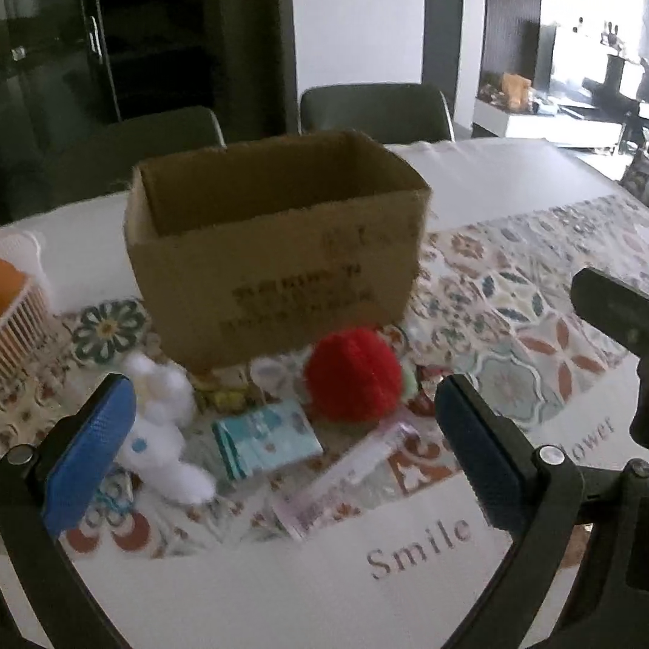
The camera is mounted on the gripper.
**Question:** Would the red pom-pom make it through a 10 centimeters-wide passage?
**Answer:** Yes

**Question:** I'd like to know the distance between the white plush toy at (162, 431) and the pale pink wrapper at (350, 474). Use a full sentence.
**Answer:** The white plush toy and the pale pink wrapper sit about 14.1 centimeters from each other.

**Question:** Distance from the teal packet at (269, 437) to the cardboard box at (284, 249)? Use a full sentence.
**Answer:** Taking depth into account, the cardboard box and the teal packet are 13.8 centimeters apart.

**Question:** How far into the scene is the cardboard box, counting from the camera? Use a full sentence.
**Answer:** In camera coordinates, the cardboard box has a depth of 26.3 centimeters.

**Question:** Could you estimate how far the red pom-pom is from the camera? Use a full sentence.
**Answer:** In camera coordinates, the red pom-pom has a depth of 24.7 centimeters.

